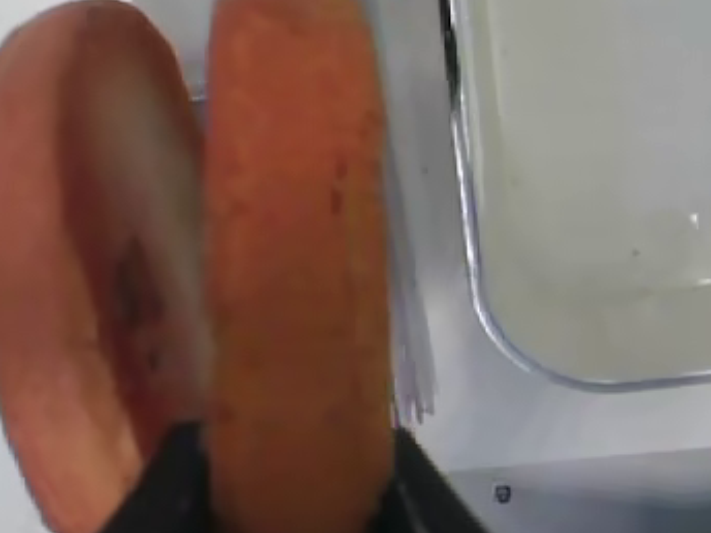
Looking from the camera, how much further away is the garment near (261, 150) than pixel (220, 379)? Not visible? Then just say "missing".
missing
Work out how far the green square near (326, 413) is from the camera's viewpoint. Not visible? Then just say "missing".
missing
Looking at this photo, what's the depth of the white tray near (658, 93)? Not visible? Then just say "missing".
Depth: 21.6 centimetres.
